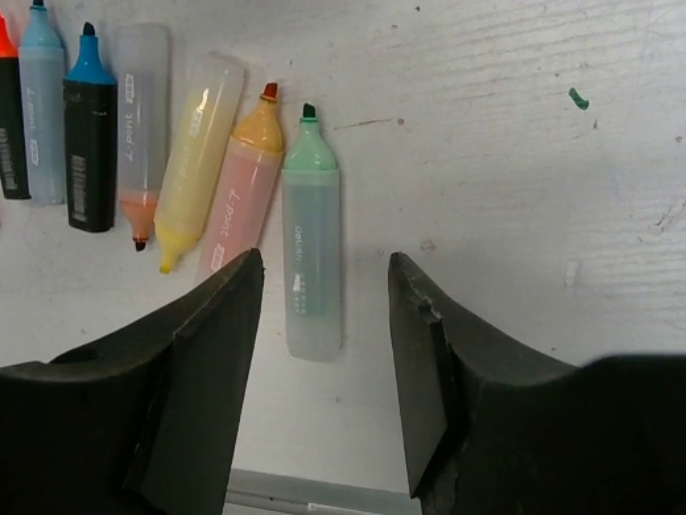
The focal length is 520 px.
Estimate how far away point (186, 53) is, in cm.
23.0
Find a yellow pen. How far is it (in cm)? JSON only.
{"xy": [198, 161], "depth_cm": 22.0}
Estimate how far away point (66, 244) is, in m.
0.280
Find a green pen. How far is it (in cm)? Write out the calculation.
Location: (313, 215)
Opposite edges: (310, 104), (313, 361)
Apparent size = sqrt((313 - 310)**2 + (361 - 104)**2) = 257 px
True size ~ 10.9 cm
Distance = focal length * true size / apparent size = 520 * 10.9 / 257 = 22.1 cm
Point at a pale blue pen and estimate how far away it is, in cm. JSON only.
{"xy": [44, 108], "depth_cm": 25.3}
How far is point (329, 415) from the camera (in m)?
0.227
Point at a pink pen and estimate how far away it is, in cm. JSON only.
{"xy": [243, 194], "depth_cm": 21.2}
